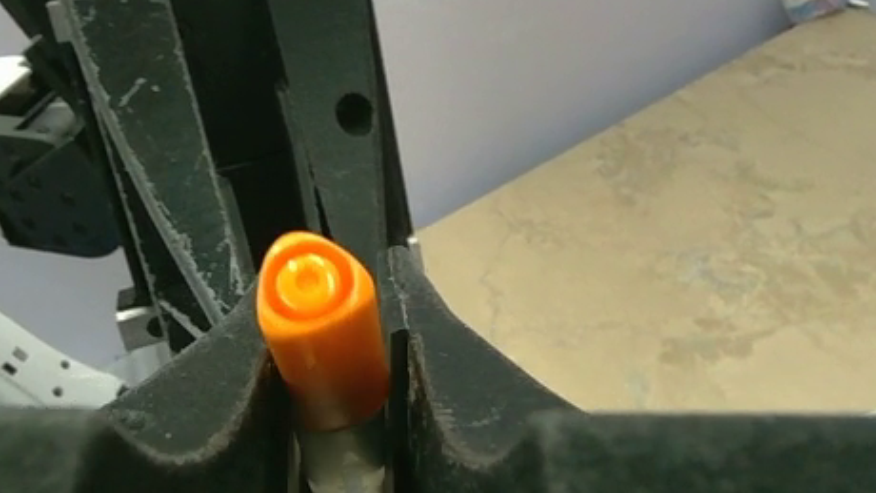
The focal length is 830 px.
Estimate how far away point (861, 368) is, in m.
0.494
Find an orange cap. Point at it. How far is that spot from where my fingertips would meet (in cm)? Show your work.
Where the fingertips would meet: at (342, 265), depth ~ 15.0 cm
Orange cap: at (315, 284), depth ~ 9.4 cm
Ahead = object depth - fingertip depth = 9.4 - 15.0 = -5.6 cm
Right of the fingertips ~ -0.3 cm
Down from the fingertips ~ -0.4 cm
Distance = sqrt(ahead**2 + right**2 + down**2) = sqrt((-5.6)**2 + (-0.3)**2 + (-0.4)**2) = 5.6 cm
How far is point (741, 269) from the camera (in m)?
0.593
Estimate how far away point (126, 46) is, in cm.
16.3
